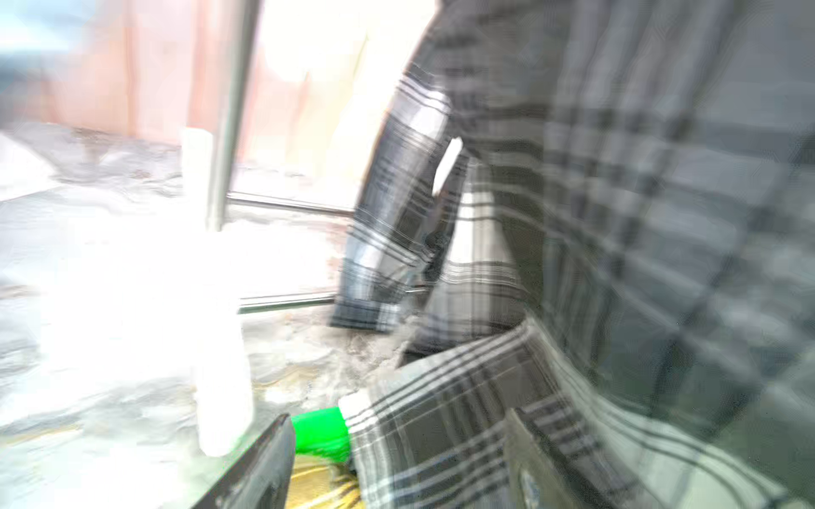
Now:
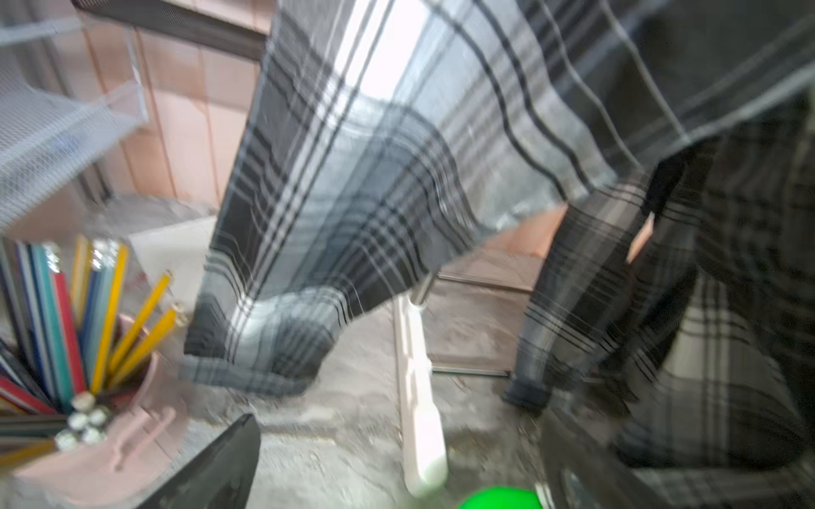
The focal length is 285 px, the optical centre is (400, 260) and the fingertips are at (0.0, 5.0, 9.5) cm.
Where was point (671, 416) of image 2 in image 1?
[451, 301]
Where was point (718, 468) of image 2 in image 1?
[479, 338]
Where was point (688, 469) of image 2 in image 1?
[460, 345]
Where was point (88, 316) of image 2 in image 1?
out of view
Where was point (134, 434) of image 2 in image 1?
out of view
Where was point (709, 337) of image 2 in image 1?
[476, 220]
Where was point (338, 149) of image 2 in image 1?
out of view
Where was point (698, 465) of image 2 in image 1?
[468, 340]
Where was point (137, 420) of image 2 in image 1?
out of view
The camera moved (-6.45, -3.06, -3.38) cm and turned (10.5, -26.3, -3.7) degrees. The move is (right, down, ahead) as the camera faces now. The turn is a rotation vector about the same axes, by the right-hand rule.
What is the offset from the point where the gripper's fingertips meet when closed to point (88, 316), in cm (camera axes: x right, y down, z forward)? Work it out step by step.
Same point in image 1: out of view, so can't triangulate
Depth by eye ≈ 20.0 cm
Right of the camera ≈ -22.0 cm
Down from the camera ≈ 3.6 cm
From the fingertips = (right, down, depth) - fingertips = (-22.0, 3.6, 20.0) - (0.0, 5.0, 9.5) = (-22.0, -1.4, 10.5) cm
Between the fingers? no
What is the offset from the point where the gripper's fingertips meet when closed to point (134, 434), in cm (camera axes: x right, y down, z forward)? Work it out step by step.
Same point in image 1: out of view, so can't triangulate
Depth by eye ≈ 19.3 cm
Right of the camera ≈ -18.0 cm
Down from the camera ≈ 11.1 cm
From the fingertips = (right, down, depth) - fingertips = (-18.0, 11.1, 19.3) - (0.0, 5.0, 9.5) = (-18.0, 6.1, 9.8) cm
Between the fingers? no
